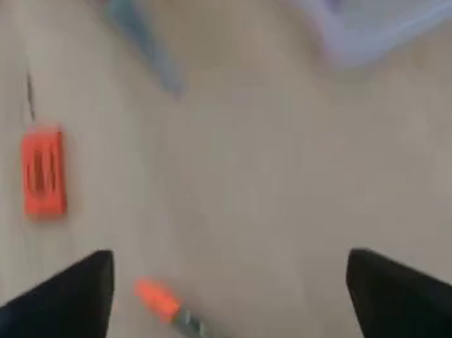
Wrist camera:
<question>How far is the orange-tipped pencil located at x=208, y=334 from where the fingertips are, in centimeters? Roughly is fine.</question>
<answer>10 centimeters</answer>
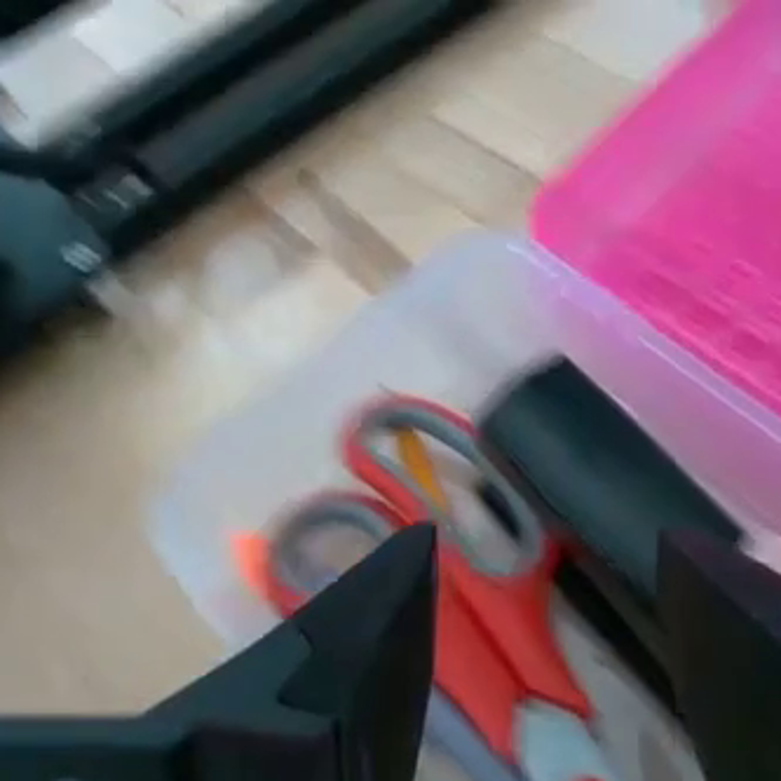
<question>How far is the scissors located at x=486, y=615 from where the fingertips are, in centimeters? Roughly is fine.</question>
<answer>7 centimeters</answer>
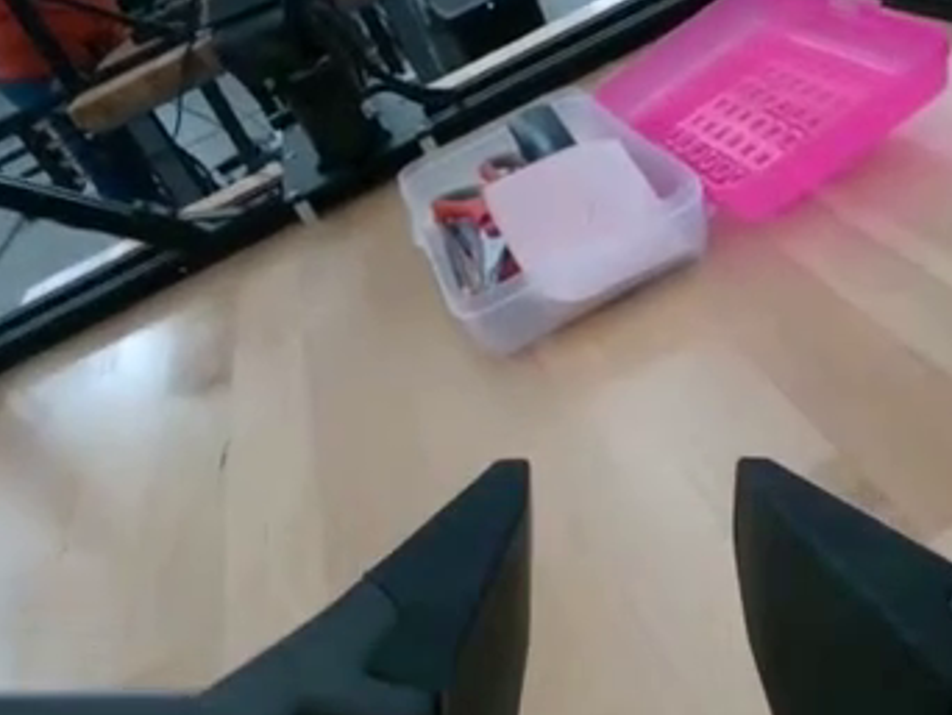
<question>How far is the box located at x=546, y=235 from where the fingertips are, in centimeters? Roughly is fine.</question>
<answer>34 centimeters</answer>
